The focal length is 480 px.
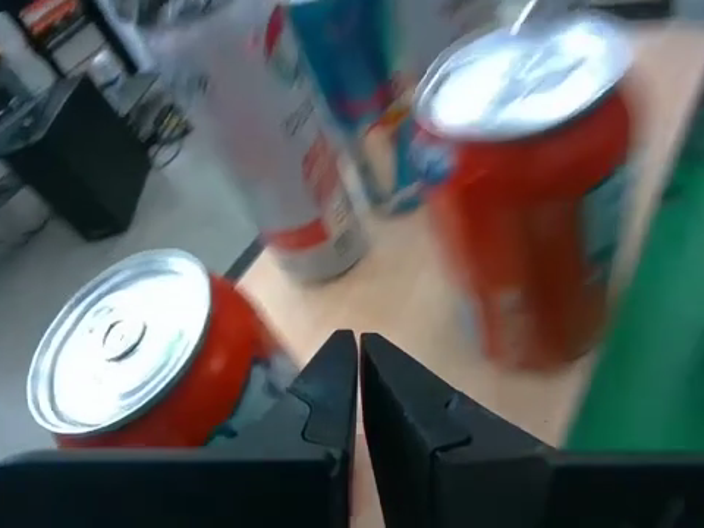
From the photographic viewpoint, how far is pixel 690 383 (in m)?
0.322

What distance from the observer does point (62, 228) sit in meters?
2.356

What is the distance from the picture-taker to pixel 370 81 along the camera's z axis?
225mm

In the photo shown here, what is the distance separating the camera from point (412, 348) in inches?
9.02

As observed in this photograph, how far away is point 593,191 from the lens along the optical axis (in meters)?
0.133

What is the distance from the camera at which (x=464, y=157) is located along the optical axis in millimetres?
132

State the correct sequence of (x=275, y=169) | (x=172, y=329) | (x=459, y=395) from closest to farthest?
(x=459, y=395) < (x=172, y=329) < (x=275, y=169)

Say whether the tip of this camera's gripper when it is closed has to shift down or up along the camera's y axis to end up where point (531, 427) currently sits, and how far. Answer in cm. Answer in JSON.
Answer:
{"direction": "down", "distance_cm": 4.4}

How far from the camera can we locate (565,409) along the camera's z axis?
0.631 ft

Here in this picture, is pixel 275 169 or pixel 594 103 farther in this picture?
pixel 275 169

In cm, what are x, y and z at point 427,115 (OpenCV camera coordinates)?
(2.1, -4.3, 13.8)

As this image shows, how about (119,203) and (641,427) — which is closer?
(641,427)

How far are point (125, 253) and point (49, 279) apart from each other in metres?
0.424

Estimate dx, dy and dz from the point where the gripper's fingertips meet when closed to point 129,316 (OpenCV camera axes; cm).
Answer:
(-5.8, -0.7, 0.7)

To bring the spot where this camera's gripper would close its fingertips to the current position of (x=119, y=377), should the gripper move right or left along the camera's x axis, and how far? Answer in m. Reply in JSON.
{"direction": "left", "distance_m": 0.054}

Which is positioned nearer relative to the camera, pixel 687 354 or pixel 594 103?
pixel 594 103

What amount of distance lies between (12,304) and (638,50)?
8.216 ft

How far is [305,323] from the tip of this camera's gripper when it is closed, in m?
0.150

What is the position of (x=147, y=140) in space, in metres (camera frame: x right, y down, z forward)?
(-1.204, -0.728, 2.704)

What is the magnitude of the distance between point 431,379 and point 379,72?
178 millimetres

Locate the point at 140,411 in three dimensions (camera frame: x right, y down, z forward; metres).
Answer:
(-0.045, 0.031, 0.097)

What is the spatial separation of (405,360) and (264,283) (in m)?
0.205

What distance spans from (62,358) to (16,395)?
204.6cm

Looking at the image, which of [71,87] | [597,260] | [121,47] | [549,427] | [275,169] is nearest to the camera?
[597,260]

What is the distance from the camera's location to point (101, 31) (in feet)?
9.548

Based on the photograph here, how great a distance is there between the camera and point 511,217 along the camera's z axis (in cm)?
13.7

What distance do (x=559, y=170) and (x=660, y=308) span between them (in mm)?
295
